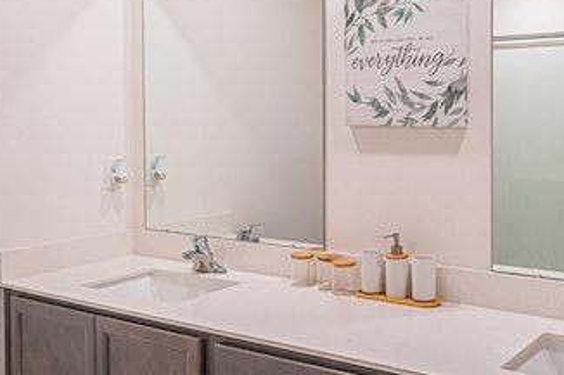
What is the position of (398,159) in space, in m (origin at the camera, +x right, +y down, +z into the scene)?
(0.37, -0.09, 2.25)

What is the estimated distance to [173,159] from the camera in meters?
2.86

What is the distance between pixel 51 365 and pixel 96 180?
2.37 feet

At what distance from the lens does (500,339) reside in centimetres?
180

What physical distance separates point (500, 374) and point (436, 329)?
0.34 m

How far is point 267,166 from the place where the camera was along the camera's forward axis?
101 inches

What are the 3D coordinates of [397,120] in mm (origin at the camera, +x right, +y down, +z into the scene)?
(355, -208, 2212)

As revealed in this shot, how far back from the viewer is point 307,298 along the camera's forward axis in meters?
2.26

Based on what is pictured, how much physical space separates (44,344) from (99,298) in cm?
28

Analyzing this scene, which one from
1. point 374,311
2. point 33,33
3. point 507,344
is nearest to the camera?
point 507,344

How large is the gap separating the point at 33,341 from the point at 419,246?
1.29 metres

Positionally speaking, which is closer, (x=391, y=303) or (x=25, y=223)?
(x=391, y=303)

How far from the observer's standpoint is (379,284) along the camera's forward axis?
7.30ft

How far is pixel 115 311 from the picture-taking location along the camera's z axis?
2230 millimetres

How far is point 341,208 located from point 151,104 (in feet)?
3.14

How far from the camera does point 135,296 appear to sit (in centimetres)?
263

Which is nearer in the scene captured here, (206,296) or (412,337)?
(412,337)

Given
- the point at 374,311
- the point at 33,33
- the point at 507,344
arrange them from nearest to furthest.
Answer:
the point at 507,344
the point at 374,311
the point at 33,33

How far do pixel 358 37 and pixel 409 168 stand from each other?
0.45m

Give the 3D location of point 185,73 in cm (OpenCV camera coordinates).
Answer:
(-36, -44, 279)

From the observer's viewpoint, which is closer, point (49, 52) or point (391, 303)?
point (391, 303)

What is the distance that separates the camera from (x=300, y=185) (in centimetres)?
249

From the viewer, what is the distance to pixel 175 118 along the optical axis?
2.83 metres
